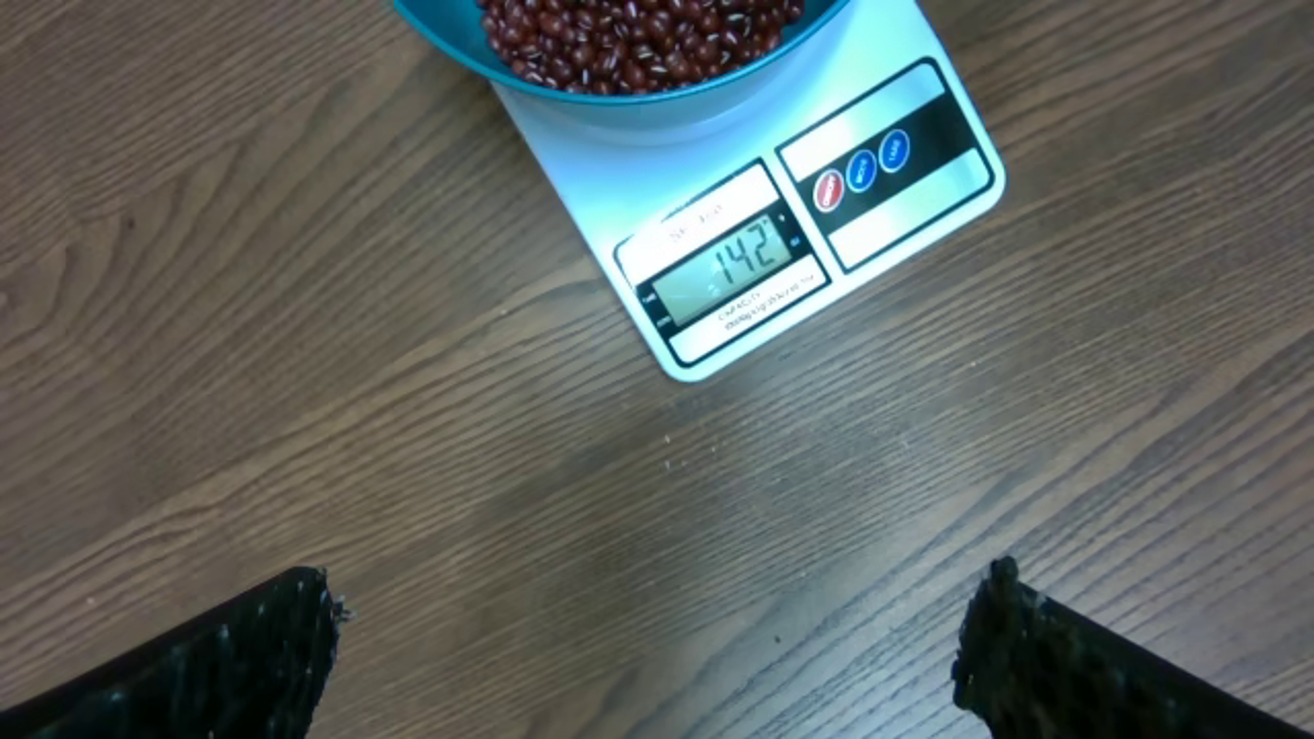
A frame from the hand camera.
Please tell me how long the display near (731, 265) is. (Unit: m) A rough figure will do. 0.05 m
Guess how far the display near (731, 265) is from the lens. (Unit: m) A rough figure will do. 0.26 m
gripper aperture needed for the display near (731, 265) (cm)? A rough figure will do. 2 cm
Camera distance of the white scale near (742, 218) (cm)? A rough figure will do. 26 cm
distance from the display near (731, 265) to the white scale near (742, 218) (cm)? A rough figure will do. 2 cm
